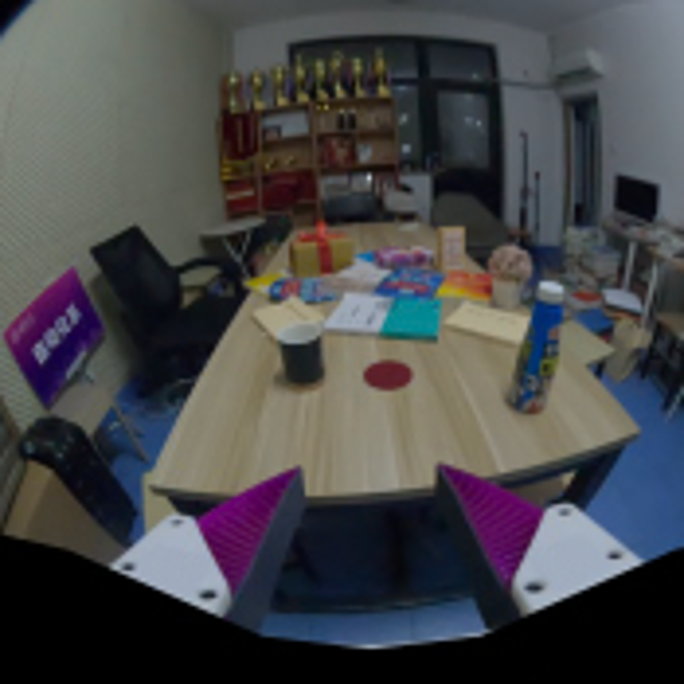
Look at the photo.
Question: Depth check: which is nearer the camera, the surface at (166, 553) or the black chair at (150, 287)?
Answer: The surface at (166, 553)

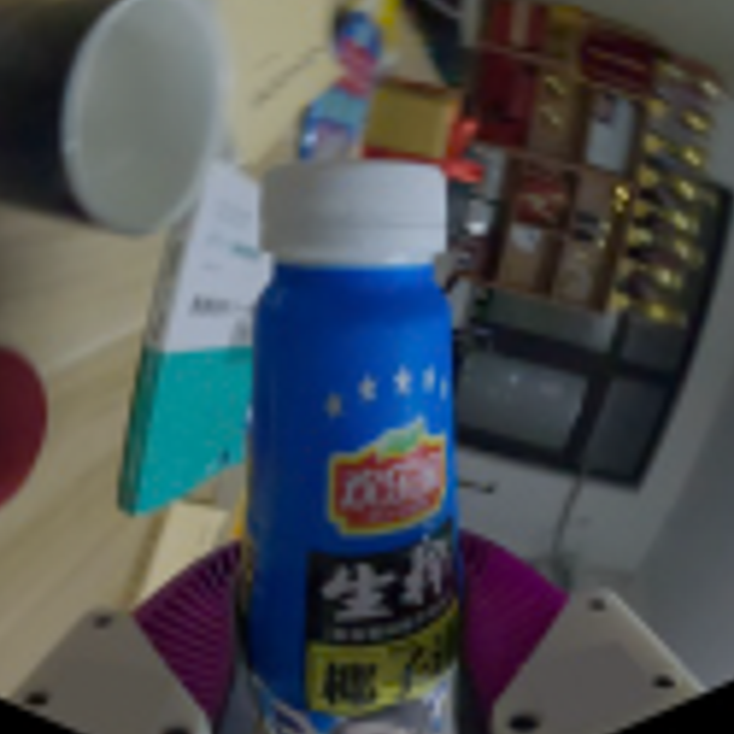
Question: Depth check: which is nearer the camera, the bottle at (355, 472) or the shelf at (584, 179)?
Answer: The bottle

